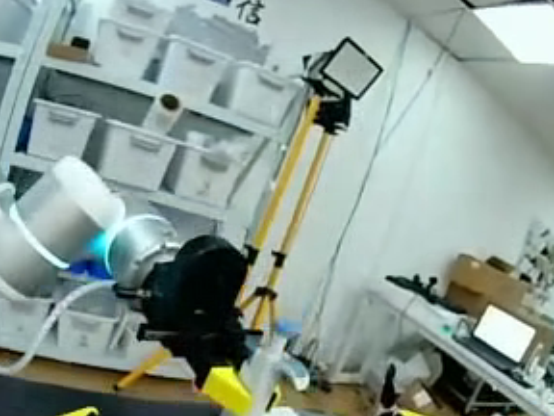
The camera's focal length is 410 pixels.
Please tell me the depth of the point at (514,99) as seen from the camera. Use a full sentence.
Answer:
The point at (514,99) is at a depth of 3.05 m.
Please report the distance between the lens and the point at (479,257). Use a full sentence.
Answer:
The range from the camera to the point at (479,257) is 3.44 m.
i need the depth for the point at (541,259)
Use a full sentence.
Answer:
The camera sees the point at (541,259) at a depth of 3.99 m.
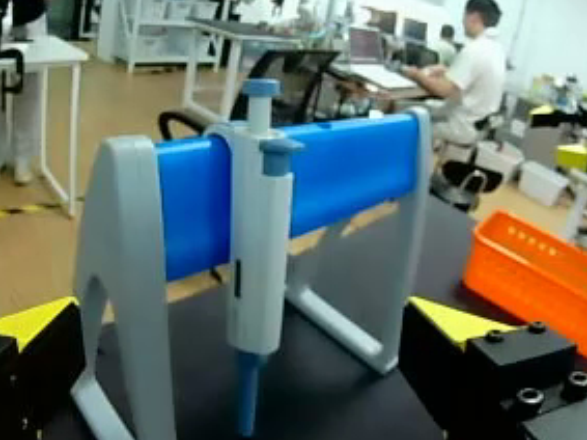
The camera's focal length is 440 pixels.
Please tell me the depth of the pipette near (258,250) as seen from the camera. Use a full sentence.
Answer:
The pipette near (258,250) is at a depth of 0.22 m.
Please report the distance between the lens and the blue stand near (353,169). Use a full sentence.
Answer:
The range from the camera to the blue stand near (353,169) is 0.31 m.
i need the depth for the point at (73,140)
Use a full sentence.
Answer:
The camera sees the point at (73,140) at a depth of 1.62 m.
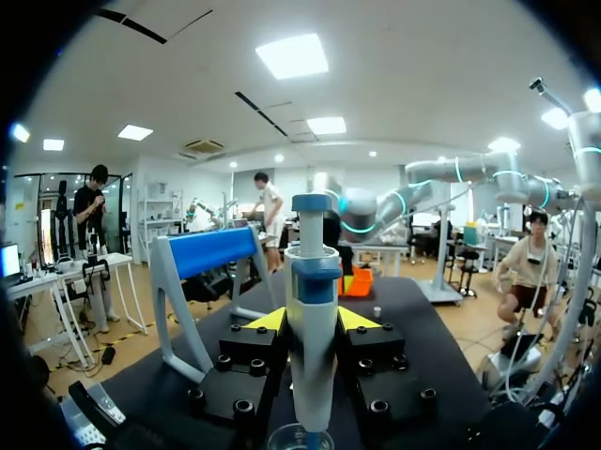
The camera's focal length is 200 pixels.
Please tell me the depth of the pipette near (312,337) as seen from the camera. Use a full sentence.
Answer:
The pipette near (312,337) is at a depth of 0.10 m.
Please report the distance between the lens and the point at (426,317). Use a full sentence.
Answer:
The range from the camera to the point at (426,317) is 0.50 m.
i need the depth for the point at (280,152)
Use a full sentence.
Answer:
The camera sees the point at (280,152) at a depth of 4.35 m.
